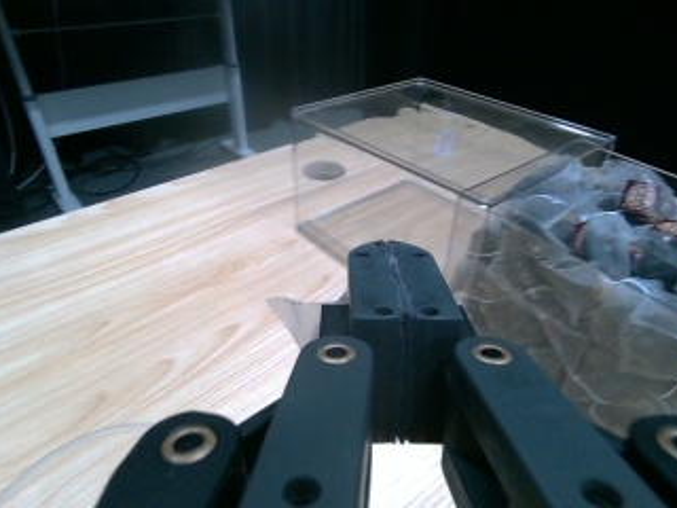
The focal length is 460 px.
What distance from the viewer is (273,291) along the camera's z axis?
0.355 metres

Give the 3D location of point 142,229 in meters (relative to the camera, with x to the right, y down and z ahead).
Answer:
(-0.179, -0.022, 0.419)

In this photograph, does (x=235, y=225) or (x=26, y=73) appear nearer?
(x=235, y=225)

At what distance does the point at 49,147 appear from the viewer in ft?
4.971

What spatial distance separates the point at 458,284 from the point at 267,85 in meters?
2.069

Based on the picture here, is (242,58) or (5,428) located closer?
(5,428)

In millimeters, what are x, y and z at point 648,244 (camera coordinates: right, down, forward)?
(169, -5, 247)

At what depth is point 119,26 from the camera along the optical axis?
5.316ft

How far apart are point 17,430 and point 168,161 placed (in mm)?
1854

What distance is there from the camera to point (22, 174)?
163.2 centimetres

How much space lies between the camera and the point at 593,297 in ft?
0.748

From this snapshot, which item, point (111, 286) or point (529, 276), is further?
point (111, 286)

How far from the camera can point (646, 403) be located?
0.228m

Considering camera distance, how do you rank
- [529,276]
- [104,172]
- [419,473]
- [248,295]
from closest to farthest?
[419,473]
[529,276]
[248,295]
[104,172]

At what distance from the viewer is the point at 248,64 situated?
6.704 feet

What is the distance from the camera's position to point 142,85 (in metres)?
1.676

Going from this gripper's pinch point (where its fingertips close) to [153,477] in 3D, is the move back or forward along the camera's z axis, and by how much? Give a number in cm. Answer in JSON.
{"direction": "back", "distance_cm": 6.3}

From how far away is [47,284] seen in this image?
35.6 cm

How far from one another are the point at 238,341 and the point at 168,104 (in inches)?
65.95

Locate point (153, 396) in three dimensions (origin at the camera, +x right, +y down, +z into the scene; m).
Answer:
(-0.111, 0.086, 0.275)

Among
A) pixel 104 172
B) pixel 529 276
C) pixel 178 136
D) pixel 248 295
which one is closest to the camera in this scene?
pixel 529 276

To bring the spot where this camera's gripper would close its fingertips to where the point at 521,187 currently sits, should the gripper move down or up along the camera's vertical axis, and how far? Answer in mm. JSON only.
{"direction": "up", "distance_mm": 46}

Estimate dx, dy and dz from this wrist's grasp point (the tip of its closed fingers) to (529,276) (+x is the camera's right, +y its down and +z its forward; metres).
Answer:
(0.098, 0.005, 0.146)

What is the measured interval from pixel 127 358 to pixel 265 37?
2.022 meters

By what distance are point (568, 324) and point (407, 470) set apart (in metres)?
0.116

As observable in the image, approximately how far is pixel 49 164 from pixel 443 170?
154.2cm

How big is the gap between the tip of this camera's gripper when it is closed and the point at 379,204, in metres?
0.209
